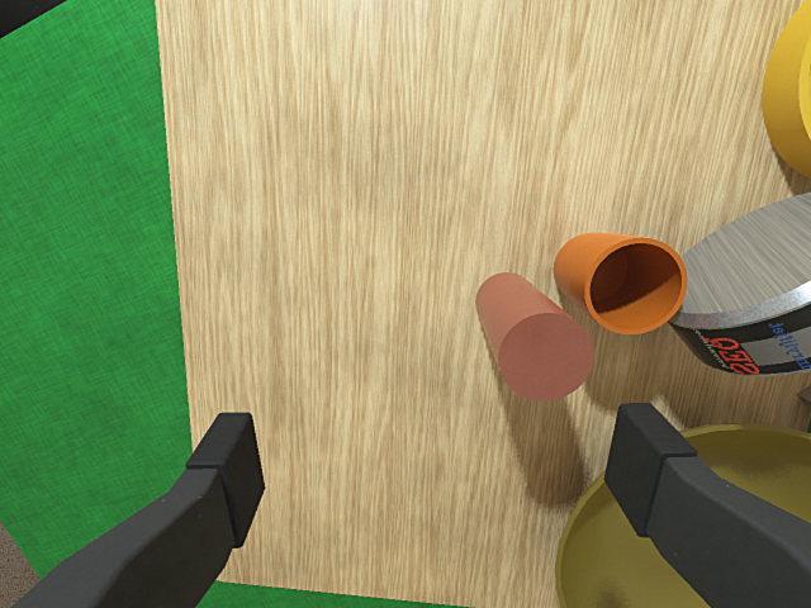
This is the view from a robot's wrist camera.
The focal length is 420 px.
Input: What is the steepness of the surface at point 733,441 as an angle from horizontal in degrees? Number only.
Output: 37
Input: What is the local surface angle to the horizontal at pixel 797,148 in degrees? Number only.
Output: 88
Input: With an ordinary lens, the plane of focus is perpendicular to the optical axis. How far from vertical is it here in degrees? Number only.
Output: 76
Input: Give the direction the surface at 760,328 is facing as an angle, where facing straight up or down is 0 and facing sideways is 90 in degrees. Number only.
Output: 40
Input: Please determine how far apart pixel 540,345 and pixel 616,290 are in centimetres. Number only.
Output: 9.9
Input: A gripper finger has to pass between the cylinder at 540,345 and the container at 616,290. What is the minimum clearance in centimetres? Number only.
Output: 1.0
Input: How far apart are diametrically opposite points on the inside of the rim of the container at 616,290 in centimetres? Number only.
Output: 3.7
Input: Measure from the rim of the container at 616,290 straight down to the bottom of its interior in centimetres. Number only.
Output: 4.7
